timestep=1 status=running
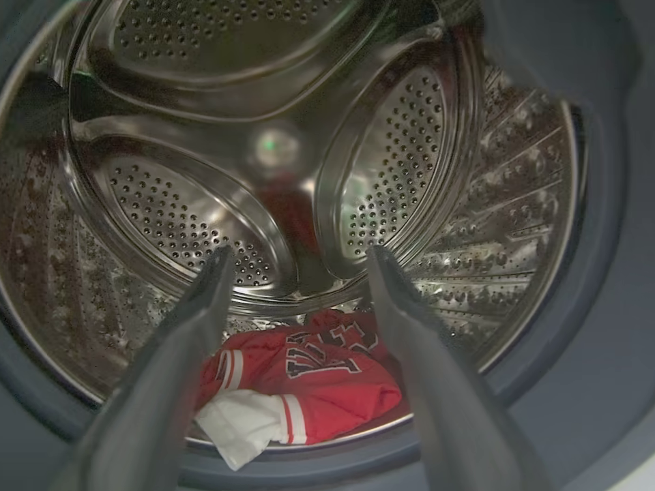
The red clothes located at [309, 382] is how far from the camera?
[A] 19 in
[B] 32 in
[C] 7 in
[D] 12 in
D
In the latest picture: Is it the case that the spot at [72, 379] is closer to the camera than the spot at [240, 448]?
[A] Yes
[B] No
A
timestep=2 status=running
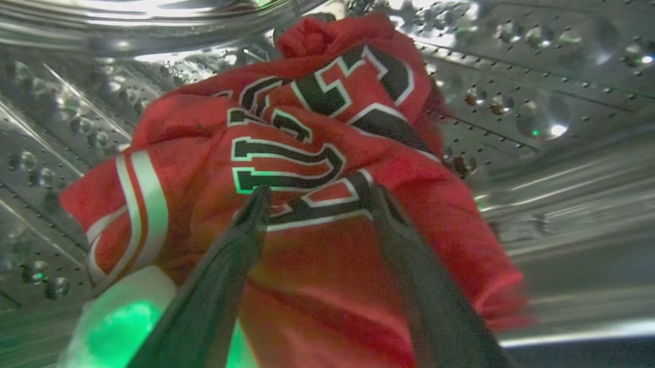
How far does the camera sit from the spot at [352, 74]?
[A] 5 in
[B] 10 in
A
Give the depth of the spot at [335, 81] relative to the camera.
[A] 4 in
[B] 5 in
B
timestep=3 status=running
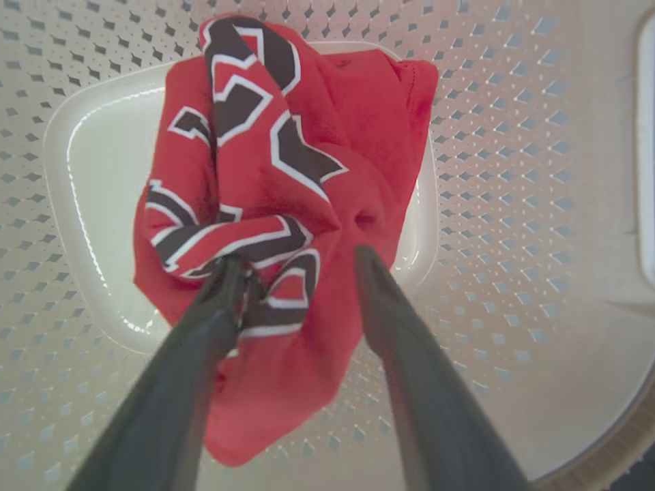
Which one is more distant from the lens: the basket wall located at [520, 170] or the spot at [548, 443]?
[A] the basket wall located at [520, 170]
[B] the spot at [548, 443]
A
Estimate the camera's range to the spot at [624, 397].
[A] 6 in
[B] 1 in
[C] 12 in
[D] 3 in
A
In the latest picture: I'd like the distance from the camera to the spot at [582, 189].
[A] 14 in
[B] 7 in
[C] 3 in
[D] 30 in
B
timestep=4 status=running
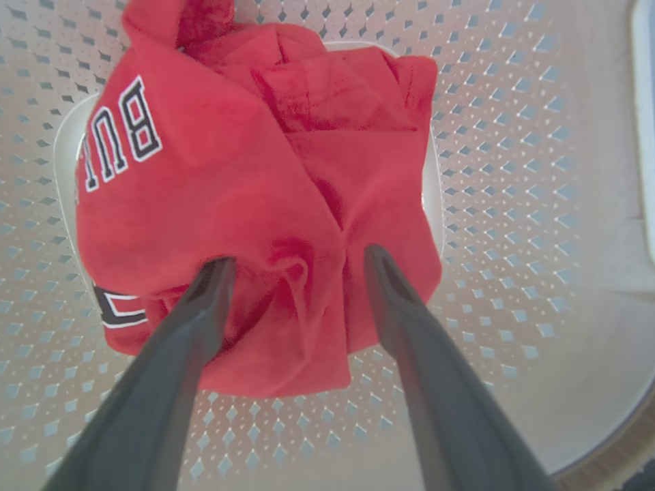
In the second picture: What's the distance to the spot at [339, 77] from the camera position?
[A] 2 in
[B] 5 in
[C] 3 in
B
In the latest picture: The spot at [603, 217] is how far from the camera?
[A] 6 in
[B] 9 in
A
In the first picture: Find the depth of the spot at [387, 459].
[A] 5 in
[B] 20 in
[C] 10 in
C
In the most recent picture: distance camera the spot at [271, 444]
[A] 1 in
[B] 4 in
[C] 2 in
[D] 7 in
D
